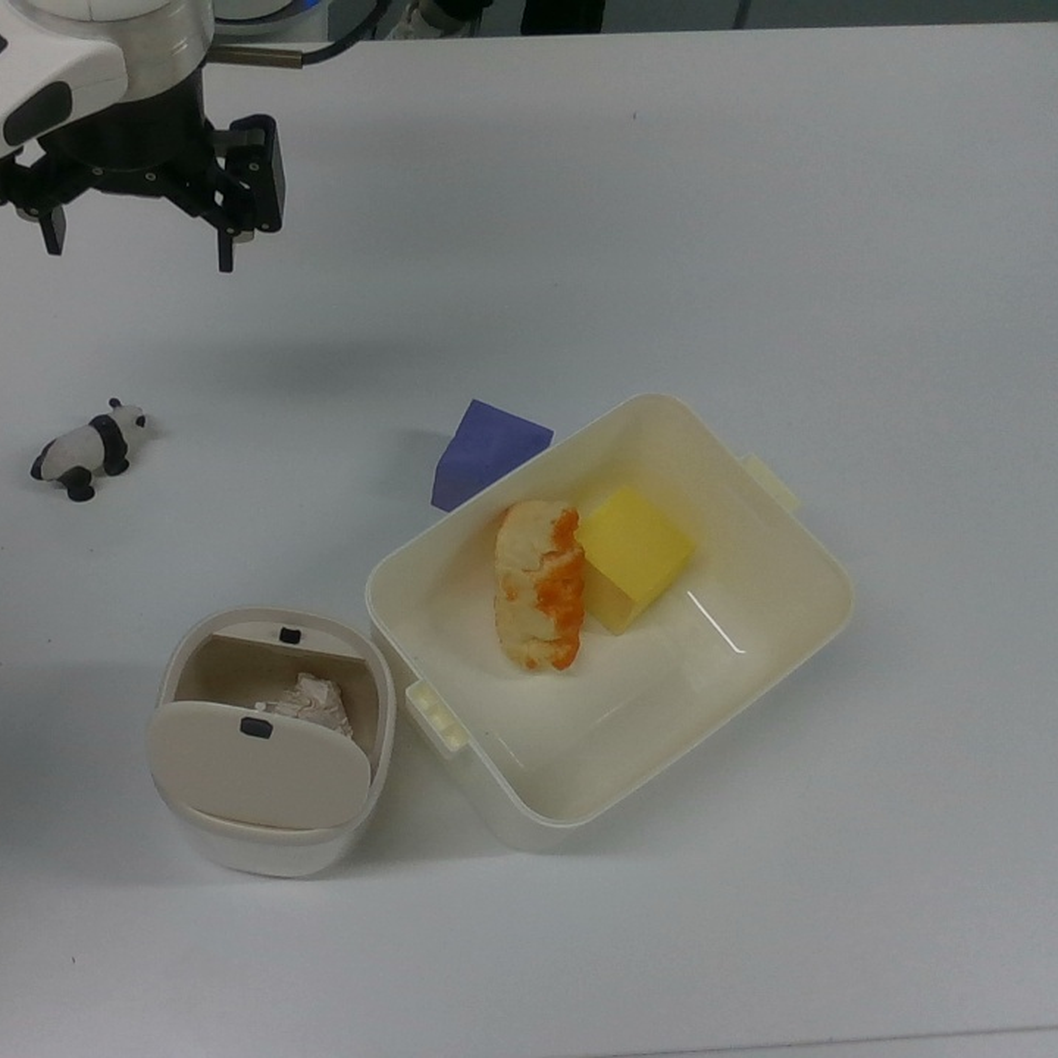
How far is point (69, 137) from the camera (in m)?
0.58
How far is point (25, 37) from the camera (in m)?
0.51
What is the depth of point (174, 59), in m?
0.54
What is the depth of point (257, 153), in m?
0.62
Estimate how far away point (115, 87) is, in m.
0.53
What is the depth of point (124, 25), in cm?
50.4
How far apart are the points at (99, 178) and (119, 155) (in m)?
0.05
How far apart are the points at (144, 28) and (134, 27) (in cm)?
0.5
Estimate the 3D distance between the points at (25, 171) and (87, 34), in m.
0.18
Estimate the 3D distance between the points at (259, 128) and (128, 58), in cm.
11.5
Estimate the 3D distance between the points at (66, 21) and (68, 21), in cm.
0.1
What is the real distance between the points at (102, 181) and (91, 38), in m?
0.13
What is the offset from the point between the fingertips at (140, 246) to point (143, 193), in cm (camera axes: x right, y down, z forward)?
1.1, -1.3, -6.4
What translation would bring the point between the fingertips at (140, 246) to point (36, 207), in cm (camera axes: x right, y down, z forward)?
-4.6, -0.9, -4.7
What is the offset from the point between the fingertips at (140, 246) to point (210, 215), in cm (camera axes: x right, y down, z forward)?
4.4, -0.4, -5.3
